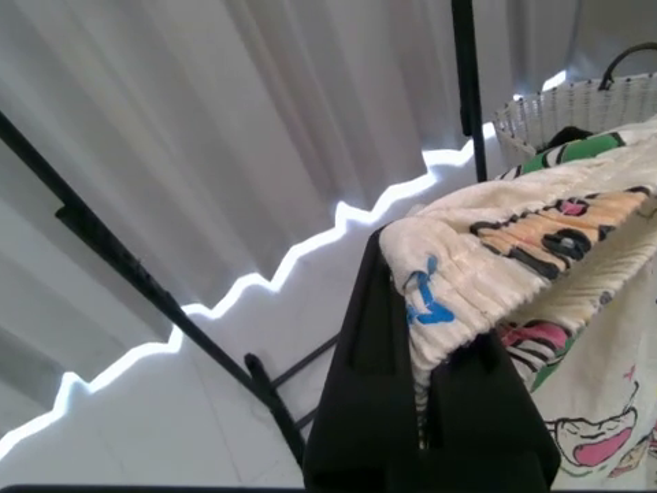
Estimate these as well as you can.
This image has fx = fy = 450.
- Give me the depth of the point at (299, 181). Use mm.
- 1357mm
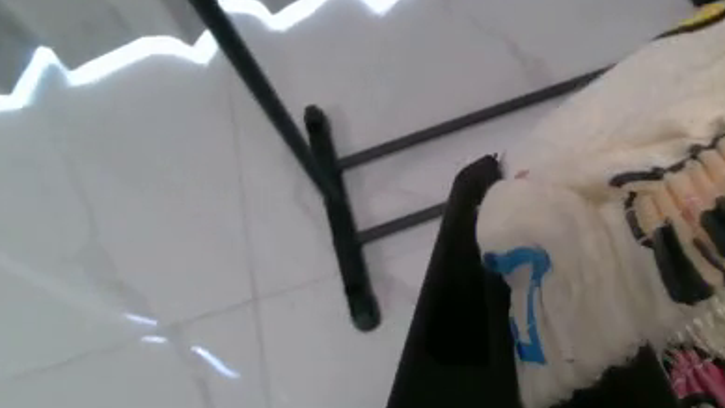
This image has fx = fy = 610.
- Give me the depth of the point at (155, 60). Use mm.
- 1203mm
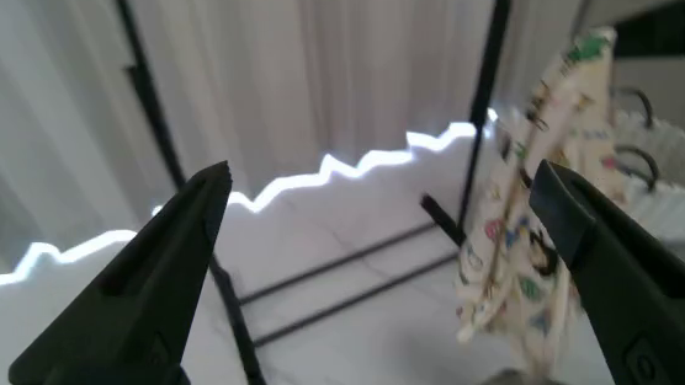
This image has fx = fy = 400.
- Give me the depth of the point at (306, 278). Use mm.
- 1194mm
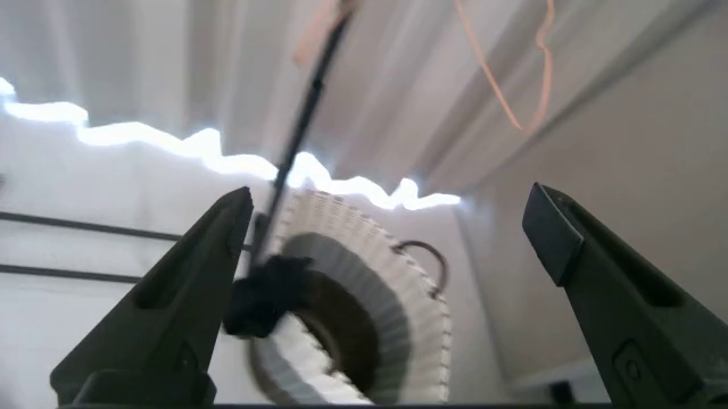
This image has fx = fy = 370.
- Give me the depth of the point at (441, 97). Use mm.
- 1162mm
